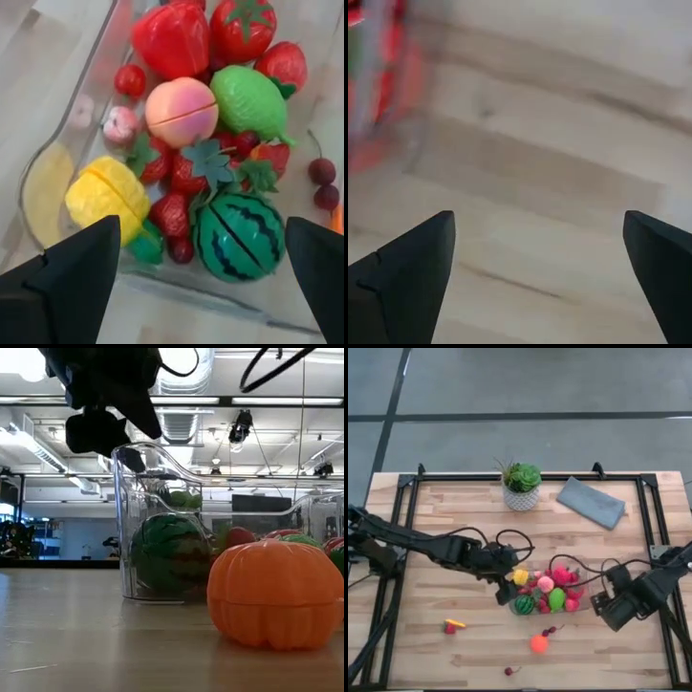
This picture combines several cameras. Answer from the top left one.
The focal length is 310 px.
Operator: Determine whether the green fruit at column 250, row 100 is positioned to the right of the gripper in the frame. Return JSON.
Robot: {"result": true}
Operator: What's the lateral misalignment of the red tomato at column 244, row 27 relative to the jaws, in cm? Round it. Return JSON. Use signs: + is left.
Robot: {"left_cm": -4}
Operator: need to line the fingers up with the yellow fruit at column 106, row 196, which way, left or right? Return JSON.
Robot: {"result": "left"}
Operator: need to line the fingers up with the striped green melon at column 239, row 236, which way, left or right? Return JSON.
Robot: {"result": "right"}
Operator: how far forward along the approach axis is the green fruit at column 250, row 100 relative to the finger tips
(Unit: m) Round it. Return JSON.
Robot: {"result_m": 0.14}
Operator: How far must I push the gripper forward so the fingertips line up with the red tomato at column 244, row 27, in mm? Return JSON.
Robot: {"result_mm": 169}
